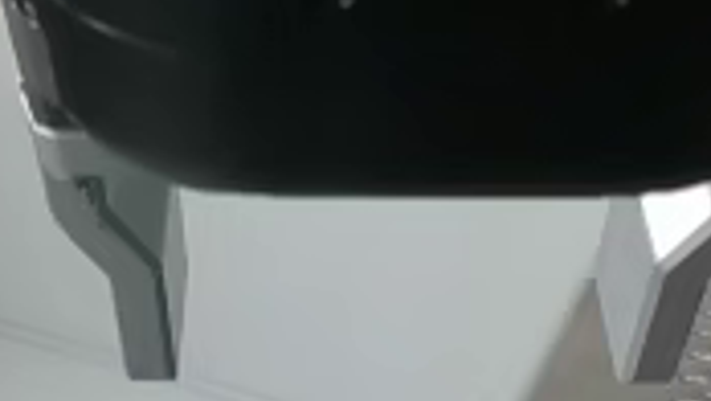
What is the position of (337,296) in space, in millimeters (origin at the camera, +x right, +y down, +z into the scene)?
(-23, 119, 1531)

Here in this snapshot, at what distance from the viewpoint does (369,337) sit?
1539 millimetres

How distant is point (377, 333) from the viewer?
1.534m

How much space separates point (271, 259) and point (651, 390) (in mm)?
1028

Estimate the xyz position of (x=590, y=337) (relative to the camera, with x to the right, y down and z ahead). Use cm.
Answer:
(10.8, 6.3, 57.6)

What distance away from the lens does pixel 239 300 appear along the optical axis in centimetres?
158.9

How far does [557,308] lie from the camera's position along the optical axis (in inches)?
56.03

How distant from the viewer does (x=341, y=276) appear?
1.515 metres

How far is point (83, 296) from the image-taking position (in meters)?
1.688

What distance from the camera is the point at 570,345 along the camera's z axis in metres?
0.569

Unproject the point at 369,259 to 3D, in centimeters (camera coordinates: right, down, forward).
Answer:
(1.7, 7.1, 148.7)

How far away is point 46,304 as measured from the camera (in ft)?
5.654

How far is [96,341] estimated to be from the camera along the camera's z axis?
1715mm
